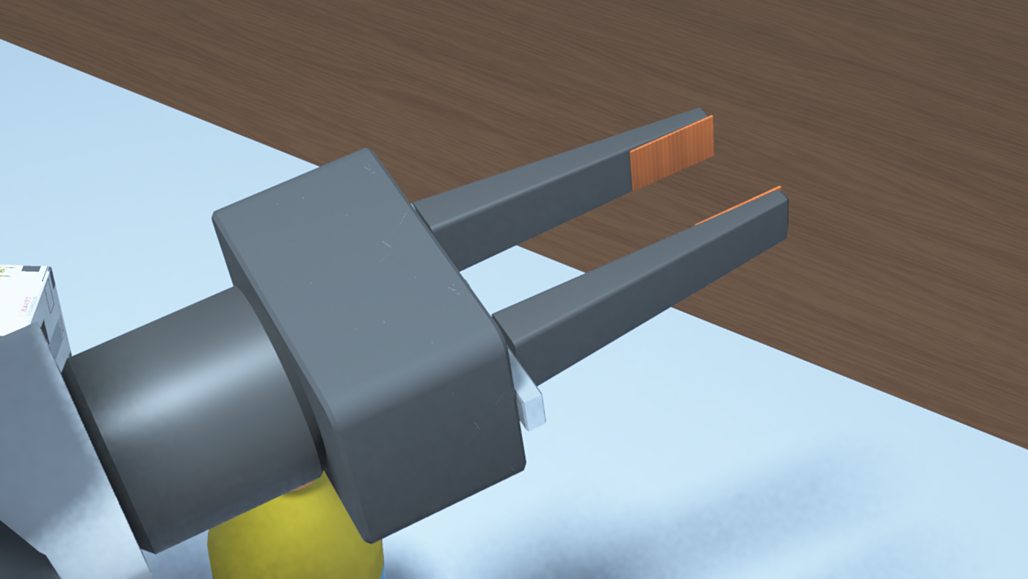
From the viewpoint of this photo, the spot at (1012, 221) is 198 cm away.
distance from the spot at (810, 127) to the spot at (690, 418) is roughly 127 cm
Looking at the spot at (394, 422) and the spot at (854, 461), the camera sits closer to the spot at (394, 422).
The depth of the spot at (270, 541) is 64 cm.
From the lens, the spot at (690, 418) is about 89 cm away.
